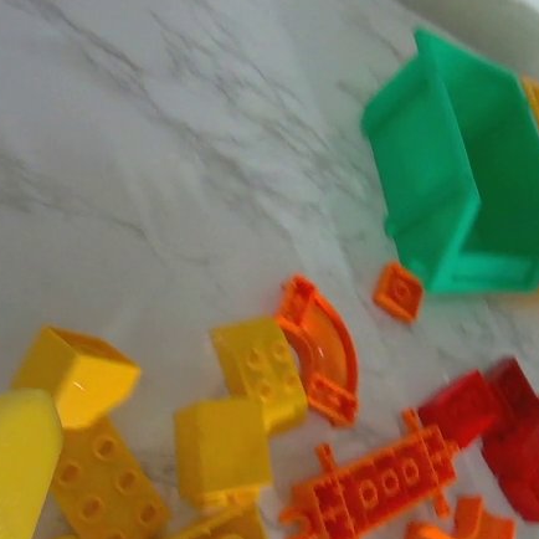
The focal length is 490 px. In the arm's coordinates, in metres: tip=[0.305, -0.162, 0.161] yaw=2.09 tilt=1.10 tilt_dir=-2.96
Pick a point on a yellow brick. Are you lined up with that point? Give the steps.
Yellow brick: pixel (88, 376)
Where the gripper would land, going straight down: (121, 469)
Error right in the image ~ -0.023 m
Error up in the image ~ 0.030 m
Image right, in the arm's axes = (cos(yaw), sin(yaw)) = (cos(2.09), sin(2.09)) = (-0.496, 0.868)
Image up, in the arm's axes = (-sin(yaw), cos(yaw)) = (-0.868, -0.496)
Move = error right * image right + error up * image up = -0.023 * (-0.496, 0.868) + 0.030 * (-0.868, -0.496) = (-0.015, -0.035) m
Goal = tip + move = (0.305, -0.162) + (-0.015, -0.035) = (0.290, -0.197) m
Distance to move = sqrt((-0.015)**2 + (-0.035)**2) = 0.038 m
Lined up (within 0.02 m)? 0.038 >= 0.02, so no
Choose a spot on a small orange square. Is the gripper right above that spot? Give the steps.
Small orange square: pixel (400, 289)
Where the gripper would land, going straight down: (121, 469)
Error right in the image ~ 0.165 m
Error up in the image ~ 0.123 m
Image right, in the arm's axes = (cos(yaw), sin(yaw)) = (cos(2.09), sin(2.09)) = (-0.496, 0.868)
Image up, in the arm's axes = (-sin(yaw), cos(yaw)) = (-0.868, -0.496)
Move = error right * image right + error up * image up = 0.165 * (-0.496, 0.868) + 0.123 * (-0.868, -0.496) = (-0.189, 0.082) m
Goal = tip + move = (0.305, -0.162) + (-0.189, 0.082) = (0.116, -0.080) m
Distance to move = sqrt((-0.189)**2 + 0.082**2) = 0.206 m
Lined up (within 0.02 m)? 0.206 >= 0.02, so no
